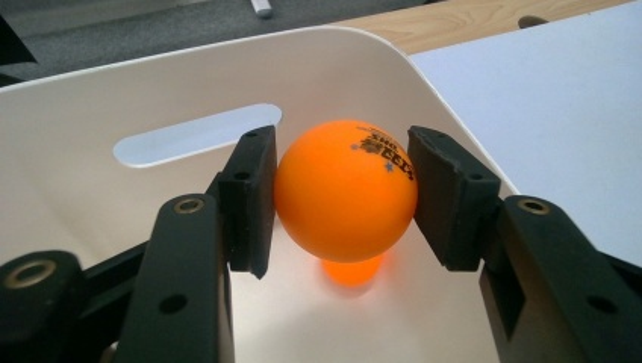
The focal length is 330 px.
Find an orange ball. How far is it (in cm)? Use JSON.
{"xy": [344, 180], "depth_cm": 9.3}
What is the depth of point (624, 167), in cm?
30.3
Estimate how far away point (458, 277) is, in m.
0.152
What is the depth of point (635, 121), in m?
0.334
